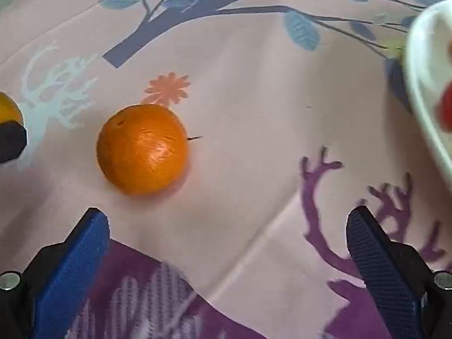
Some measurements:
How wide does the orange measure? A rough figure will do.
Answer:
0.05 m
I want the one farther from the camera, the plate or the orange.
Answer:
the plate
